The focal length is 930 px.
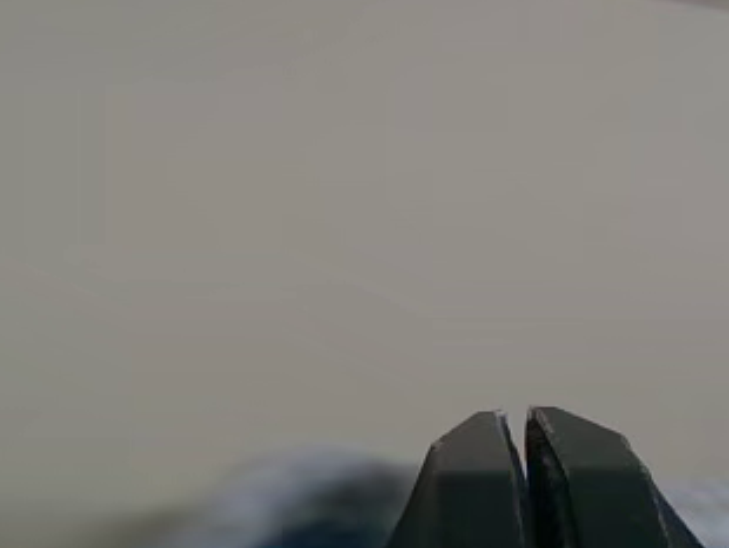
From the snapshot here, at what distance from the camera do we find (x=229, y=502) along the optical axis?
101 mm

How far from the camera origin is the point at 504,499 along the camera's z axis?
7.6 centimetres

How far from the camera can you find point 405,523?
0.249ft

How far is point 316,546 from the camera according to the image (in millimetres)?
94

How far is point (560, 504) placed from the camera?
0.07 metres

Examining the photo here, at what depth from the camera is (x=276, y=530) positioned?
3.75 inches

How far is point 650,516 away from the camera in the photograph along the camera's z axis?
7.2 cm
